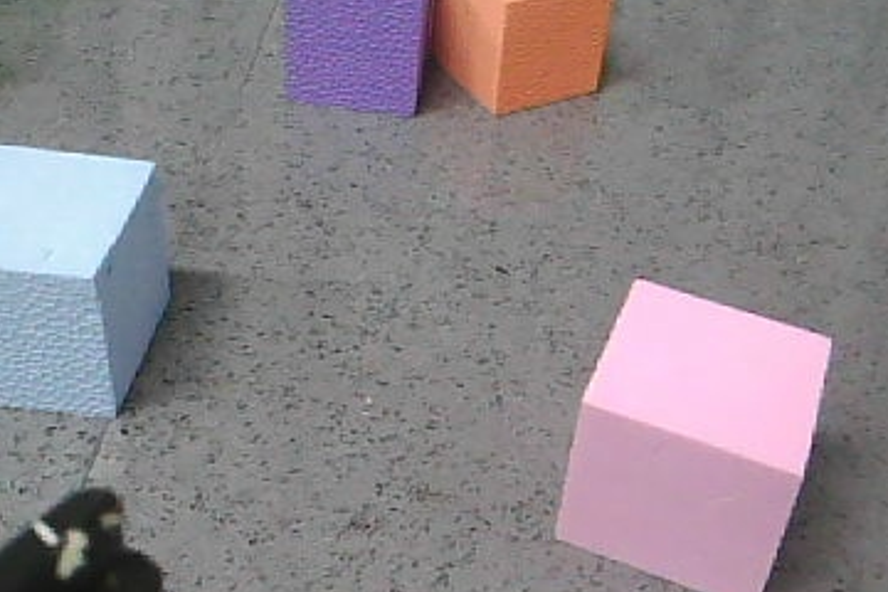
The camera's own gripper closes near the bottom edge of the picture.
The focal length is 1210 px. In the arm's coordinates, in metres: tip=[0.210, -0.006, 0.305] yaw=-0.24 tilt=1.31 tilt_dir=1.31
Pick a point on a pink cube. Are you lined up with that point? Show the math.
Pink cube: pixel (699, 405)
Where the gripper would land if lowered straight down: below the image
Offset right in the image ~ 0.059 m
Offset up in the image ~ 0.169 m
Image right, in the arm's axes = (cos(yaw), sin(yaw)) = (cos(-0.24), sin(-0.24)) = (0.971, -0.238)
Image up, in the arm's axes = (-sin(yaw), cos(yaw)) = (0.238, 0.971)
Move = offset right * image right + offset up * image up = 0.059 * (0.971, -0.238) + 0.169 * (0.238, 0.971) = (0.098, 0.150) m
Target = tip + move = (0.210, -0.006) + (0.098, 0.150) = (0.308, 0.144) m
Length of the move = sqrt(0.098**2 + 0.150**2) = 0.179 m
Lined up (within 0.02 m)? 0.179 >= 0.02, so no
